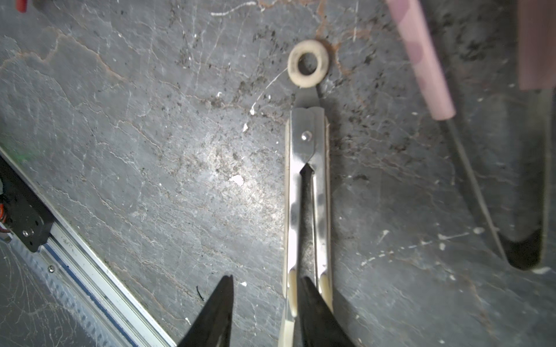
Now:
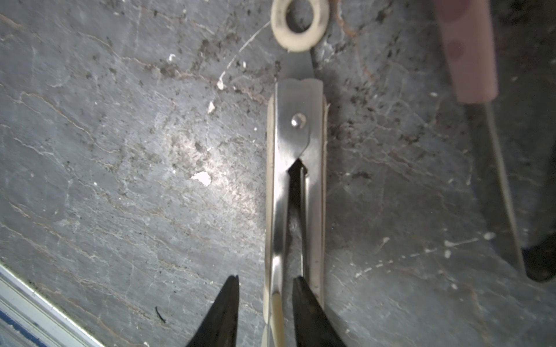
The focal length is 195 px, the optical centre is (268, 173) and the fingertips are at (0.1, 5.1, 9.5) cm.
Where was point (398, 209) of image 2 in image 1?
[394, 206]
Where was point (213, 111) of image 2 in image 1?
[247, 130]
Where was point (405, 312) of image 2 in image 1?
[409, 301]
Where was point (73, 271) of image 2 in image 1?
[138, 253]
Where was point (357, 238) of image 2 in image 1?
[360, 230]
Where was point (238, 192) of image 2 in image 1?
[264, 190]
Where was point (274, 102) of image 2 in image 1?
[289, 123]
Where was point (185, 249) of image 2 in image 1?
[222, 237]
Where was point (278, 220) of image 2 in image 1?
[293, 213]
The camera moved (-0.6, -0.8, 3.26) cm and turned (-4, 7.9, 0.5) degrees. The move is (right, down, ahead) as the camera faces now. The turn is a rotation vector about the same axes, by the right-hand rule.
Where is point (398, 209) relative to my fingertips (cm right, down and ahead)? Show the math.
Match in image 1: (394, 206)
Lens distortion: small
Without the rotation = (394, 206) rotated by (4, -7.9, -0.5) degrees = (358, 189)
Disparity in x = 358 - 398 = -40 px
Pixels from centre = 358 - 268 = 90 px
Depth = (focal length * move right - pixels from centre * move ahead) / disparity = (195 * (-0.6) - 90 * 3.26) / (-40) = (-117 - 293.4) / (-40) = -410.4 / (-40) = 10.3 cm
Right of the camera = (x - centre x) * depth / focal length = (398 - 268) * 10.3 / 195 = 6.9 cm
Down from the camera = (y - centre y) * depth / focal length = (209 - 173) * 10.3 / 195 = 1.9 cm
Offset = (right, down, depth) - fingertips = (6.9, 1.9, 10.3) - (0.1, 5.1, 9.5) = (6.8, -3.2, 0.8) cm
If I closed now, would that point be between the fingertips? no
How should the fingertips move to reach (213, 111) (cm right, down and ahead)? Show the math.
Match in image 1: (247, 130)
Lens distortion: small
Without the rotation = (247, 130) rotated by (4, -7.9, -0.5) degrees = (218, 114)
Disparity in x = 218 - 213 = 5 px, too small to triangulate
Estimated depth: about 10.4 cm
Right of the camera: about -2.9 cm
Down from the camera: about -3.1 cm
Offset = (right, down, depth) - fingertips = (-2.9, -3.1, 10.4) - (0.1, 5.1, 9.5) = (-3.0, -8.2, 0.9) cm
If I closed now, would that point be between the fingertips? no
